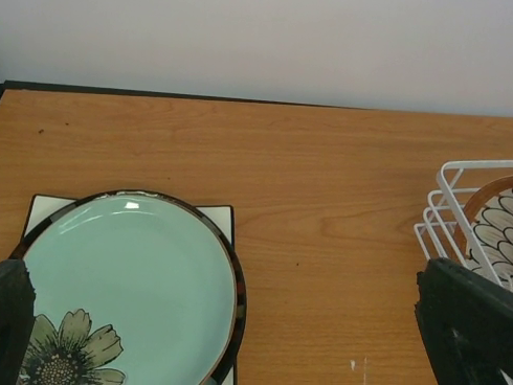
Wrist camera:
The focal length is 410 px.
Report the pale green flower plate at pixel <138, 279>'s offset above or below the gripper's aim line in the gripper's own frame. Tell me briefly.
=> Go 8.4 inches down.
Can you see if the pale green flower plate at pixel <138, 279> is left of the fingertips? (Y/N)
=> Y.
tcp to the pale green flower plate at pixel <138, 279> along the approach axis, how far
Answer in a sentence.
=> The remaining forward travel before the fingers are even with the pale green flower plate at pixel <138, 279> is 8.7 inches.
